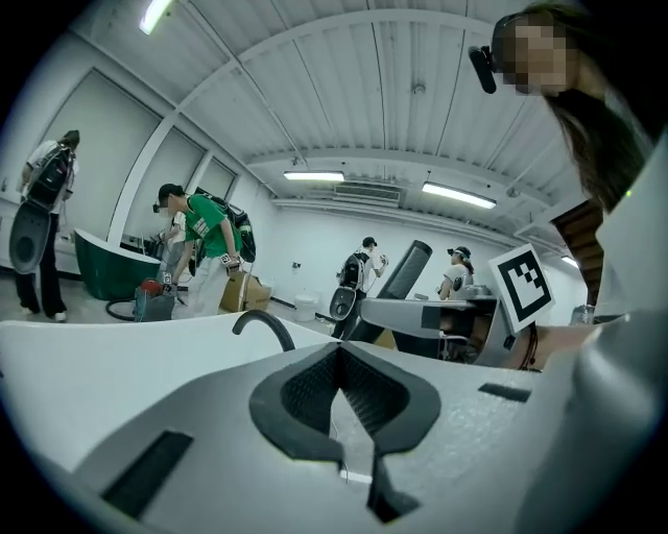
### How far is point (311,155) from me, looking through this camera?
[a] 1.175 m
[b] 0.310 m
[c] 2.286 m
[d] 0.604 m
c

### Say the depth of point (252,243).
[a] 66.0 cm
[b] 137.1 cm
b

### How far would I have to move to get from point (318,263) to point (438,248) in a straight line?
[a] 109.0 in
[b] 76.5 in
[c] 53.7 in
a

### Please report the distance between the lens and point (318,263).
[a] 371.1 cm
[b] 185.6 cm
a

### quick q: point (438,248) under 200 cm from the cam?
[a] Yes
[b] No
b

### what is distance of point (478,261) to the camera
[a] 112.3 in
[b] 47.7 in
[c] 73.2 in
a

